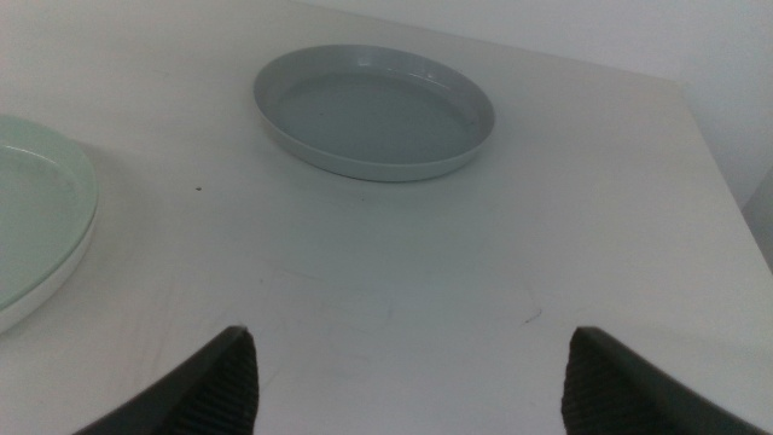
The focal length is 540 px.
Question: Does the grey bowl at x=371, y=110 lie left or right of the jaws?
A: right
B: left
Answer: B

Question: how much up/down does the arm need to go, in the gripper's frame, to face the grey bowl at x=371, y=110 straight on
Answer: 0.4 cm up

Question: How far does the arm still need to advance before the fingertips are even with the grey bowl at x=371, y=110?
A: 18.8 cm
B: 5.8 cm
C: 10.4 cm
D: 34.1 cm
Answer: D

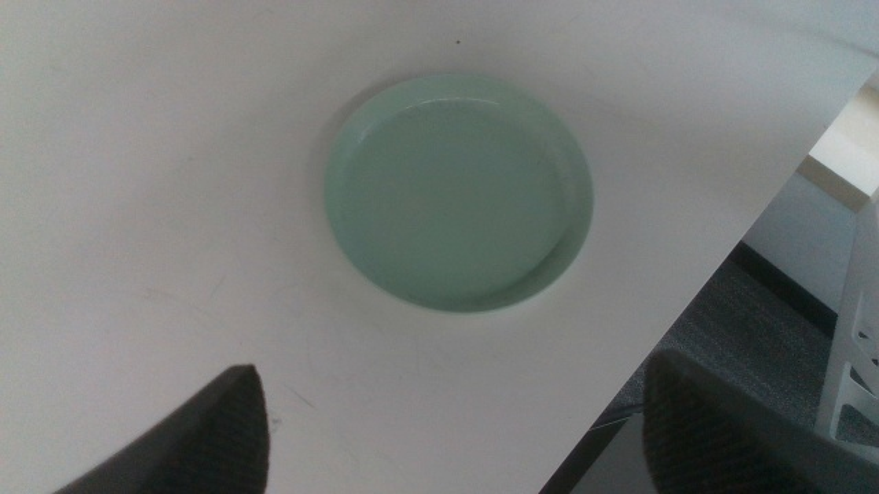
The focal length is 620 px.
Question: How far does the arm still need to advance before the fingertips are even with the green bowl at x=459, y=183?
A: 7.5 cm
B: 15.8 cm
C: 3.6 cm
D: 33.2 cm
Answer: D

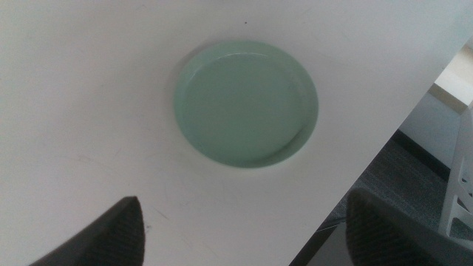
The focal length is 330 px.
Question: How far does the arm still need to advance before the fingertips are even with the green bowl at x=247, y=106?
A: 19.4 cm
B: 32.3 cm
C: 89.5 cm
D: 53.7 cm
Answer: B

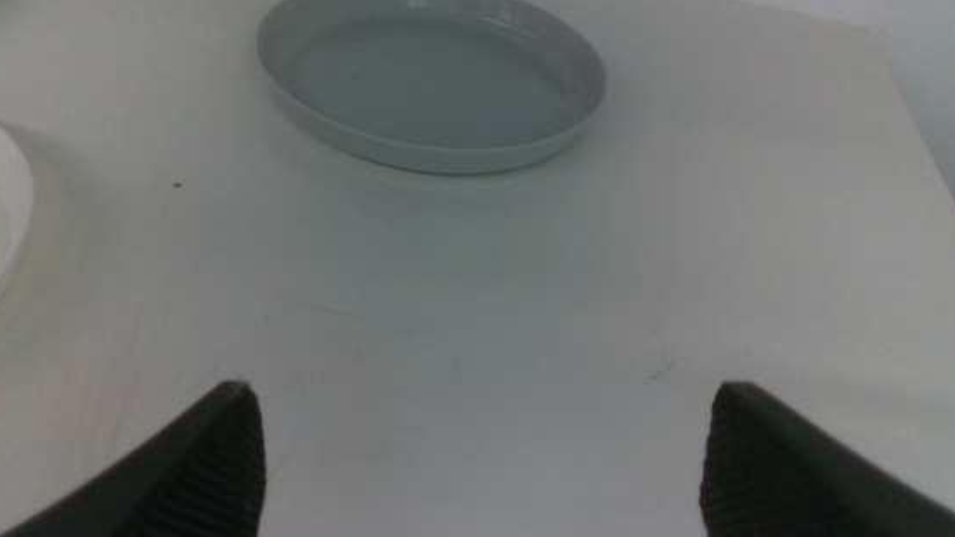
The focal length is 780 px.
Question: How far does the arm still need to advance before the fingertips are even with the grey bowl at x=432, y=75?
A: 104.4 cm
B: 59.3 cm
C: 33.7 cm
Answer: C

